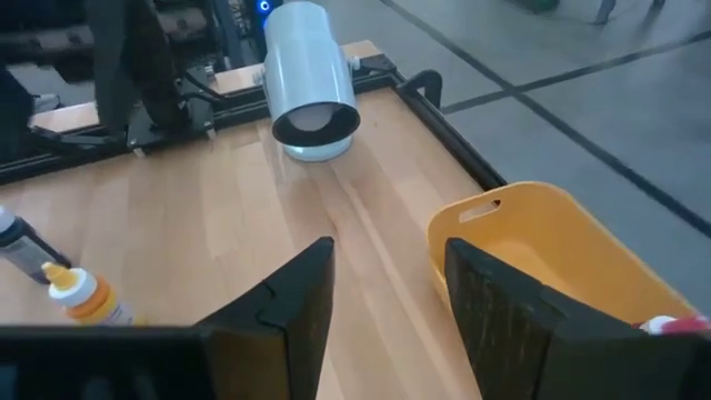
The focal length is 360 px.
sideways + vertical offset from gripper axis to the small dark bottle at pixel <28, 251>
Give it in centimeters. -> Move 33.9 cm left and 12.0 cm down.
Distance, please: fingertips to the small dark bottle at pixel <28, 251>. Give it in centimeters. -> The gap is 42.3 cm.
